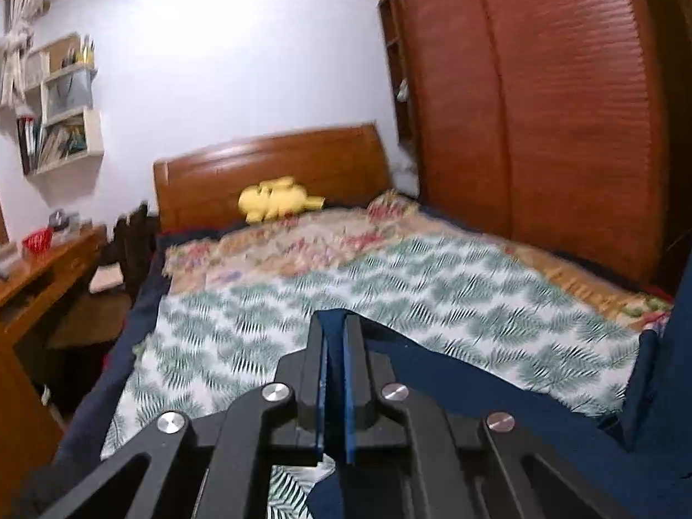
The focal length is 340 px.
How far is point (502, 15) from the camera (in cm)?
96.0
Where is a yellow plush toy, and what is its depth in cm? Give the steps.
Location: (278, 201)
Edge pixels: (238, 207), (308, 192)
Size in the image = sqrt((308 - 238)^2 + (207 - 192)^2) = 72 px
Real size: about 40.2 cm
Depth = focal length * real size / size in the image = 340 * 40.2 / 72 = 189.8 cm
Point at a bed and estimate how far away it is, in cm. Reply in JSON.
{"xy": [394, 290], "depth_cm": 101.5}
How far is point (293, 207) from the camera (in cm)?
185.0
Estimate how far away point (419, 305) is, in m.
0.90
